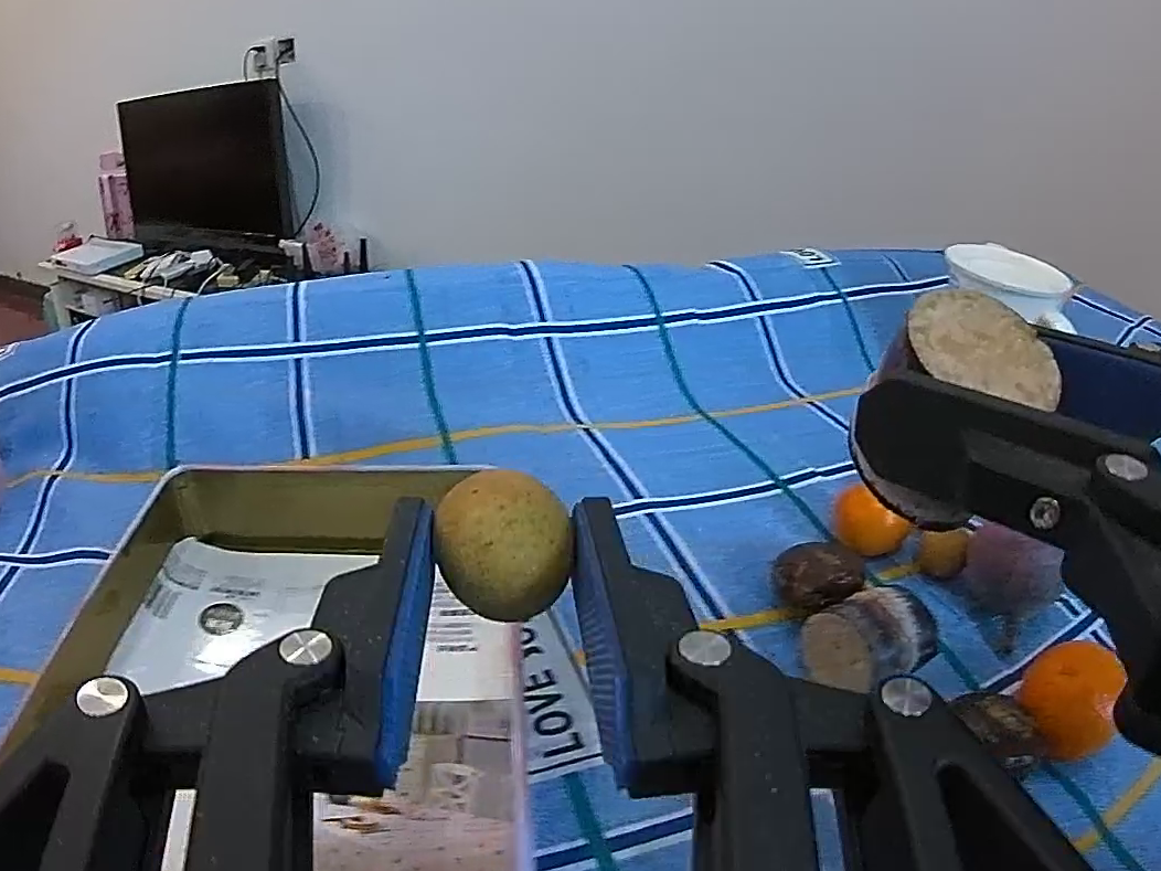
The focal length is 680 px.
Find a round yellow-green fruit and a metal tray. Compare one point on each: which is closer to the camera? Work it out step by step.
Round yellow-green fruit: pixel (503, 566), depth ≈ 10.5 cm
Metal tray: pixel (269, 484), depth ≈ 27.4 cm
Compare the depths: 10.5 < 27.4
Answer: round yellow-green fruit
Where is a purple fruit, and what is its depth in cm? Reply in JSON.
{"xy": [1014, 566], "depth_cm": 20.0}
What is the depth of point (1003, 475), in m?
0.075
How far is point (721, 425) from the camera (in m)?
0.380
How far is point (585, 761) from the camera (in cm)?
18.7
